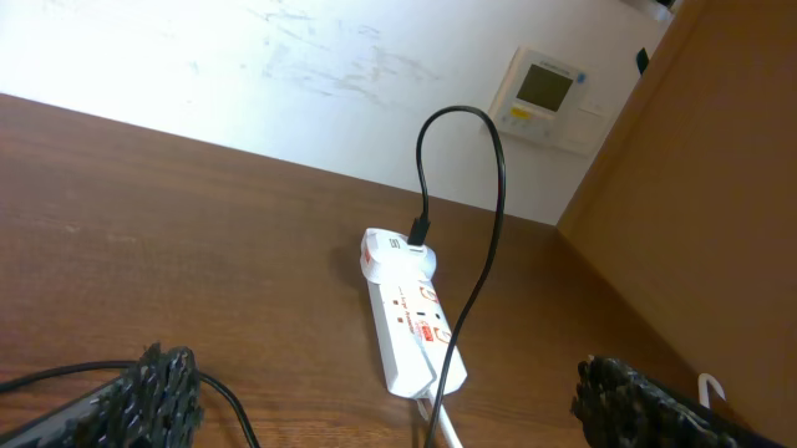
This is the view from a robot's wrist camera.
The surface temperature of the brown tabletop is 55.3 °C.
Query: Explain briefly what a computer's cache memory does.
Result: It keeps frequently used data close to the processor so it can be reached faster.
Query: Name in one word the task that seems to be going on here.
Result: Unplugging
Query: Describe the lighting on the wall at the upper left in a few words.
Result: Bright, nearly washed out
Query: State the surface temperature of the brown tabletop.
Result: 55.3 °C
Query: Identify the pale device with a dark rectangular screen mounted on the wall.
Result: A wall control panel
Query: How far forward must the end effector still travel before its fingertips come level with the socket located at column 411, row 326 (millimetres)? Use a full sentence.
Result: Measured along the approach axis, the fingertips are short of the socket located at column 411, row 326 by 207 mm.
